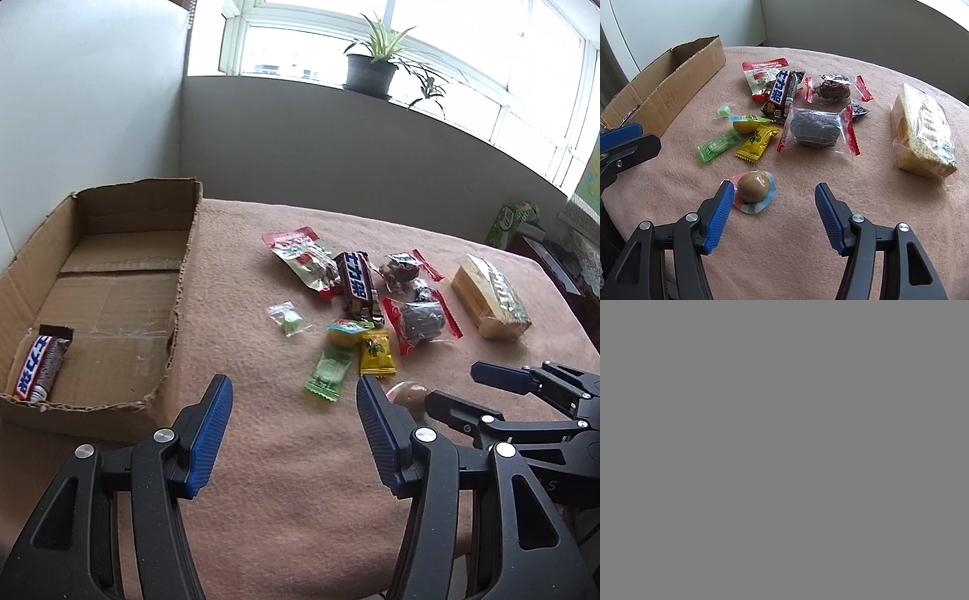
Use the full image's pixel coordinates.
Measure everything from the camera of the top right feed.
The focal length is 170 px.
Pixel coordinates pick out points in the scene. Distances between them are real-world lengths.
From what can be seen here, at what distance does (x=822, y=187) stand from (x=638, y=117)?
20.8cm

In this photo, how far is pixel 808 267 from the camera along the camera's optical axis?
10.2 cm

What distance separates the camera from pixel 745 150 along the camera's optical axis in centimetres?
16.2

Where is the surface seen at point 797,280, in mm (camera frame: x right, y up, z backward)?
(11, -97, -96)

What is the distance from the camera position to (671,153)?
172mm

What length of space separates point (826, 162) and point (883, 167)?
5.9cm

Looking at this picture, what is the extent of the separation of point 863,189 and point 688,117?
22.9 centimetres

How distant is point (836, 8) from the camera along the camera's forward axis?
45.6cm

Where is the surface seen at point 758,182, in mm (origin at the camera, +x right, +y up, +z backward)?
(-20, -25, -129)

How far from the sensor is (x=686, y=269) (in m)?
0.04

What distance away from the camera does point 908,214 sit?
11.4 centimetres

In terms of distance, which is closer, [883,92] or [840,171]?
[840,171]

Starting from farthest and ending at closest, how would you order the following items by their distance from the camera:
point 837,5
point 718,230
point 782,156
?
1. point 837,5
2. point 782,156
3. point 718,230

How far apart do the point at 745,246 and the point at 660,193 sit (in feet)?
0.36

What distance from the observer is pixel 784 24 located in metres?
0.60

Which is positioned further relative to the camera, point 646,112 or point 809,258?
point 646,112

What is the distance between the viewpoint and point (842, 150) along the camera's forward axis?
161 mm

